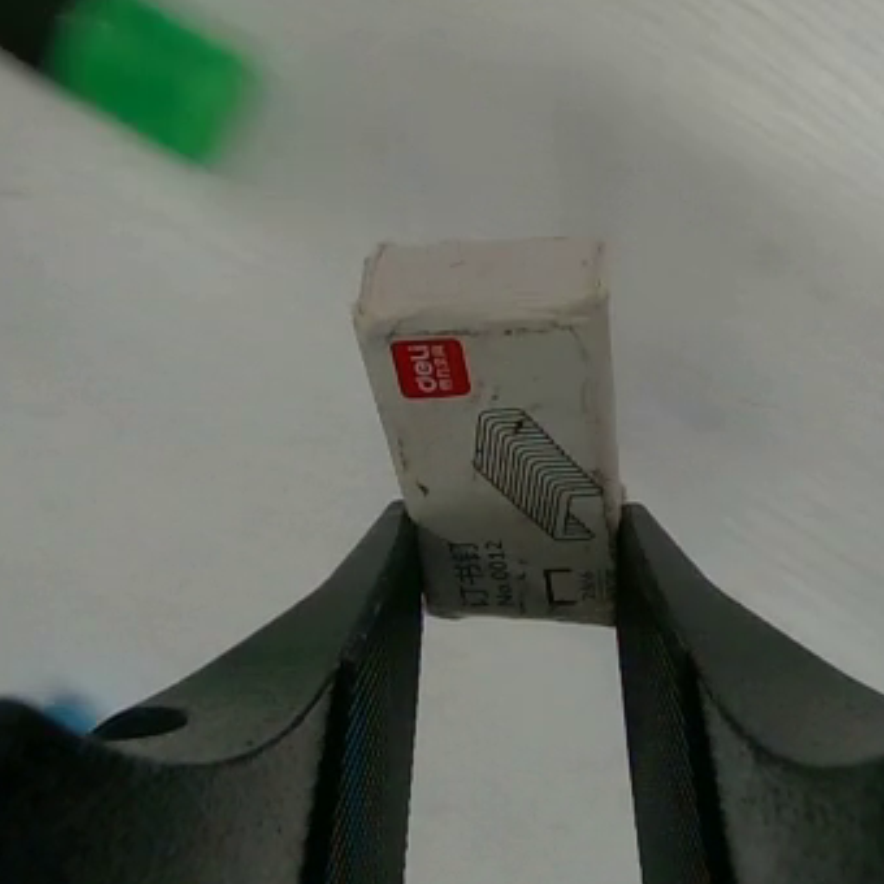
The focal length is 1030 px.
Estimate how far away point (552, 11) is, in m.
0.189
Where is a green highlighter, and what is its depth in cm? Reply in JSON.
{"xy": [63, 16], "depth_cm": 19.3}
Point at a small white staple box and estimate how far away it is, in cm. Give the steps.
Pixel: (487, 336)
Opposite edges: (388, 441), (611, 426)
Span in pixels = sqrt((611 - 388)^2 + (441 - 426)^2) = 224 px
Actual span ≈ 2.7 cm
Distance = focal length * actual span / span in pixels = 1030 * 2.7 / 224 = 12.4 cm
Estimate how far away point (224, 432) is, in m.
0.223
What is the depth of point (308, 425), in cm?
22.1
